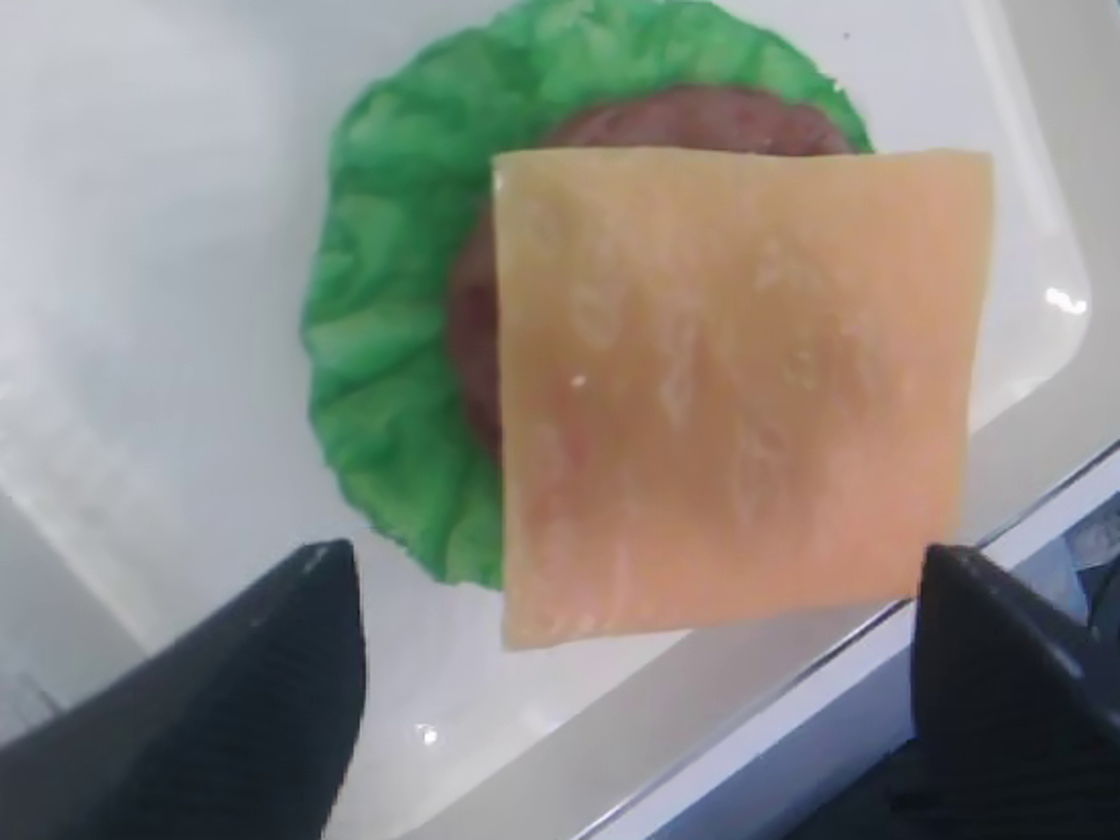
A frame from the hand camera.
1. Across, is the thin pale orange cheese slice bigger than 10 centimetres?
no
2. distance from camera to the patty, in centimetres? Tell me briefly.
I'd say 16.2 centimetres.
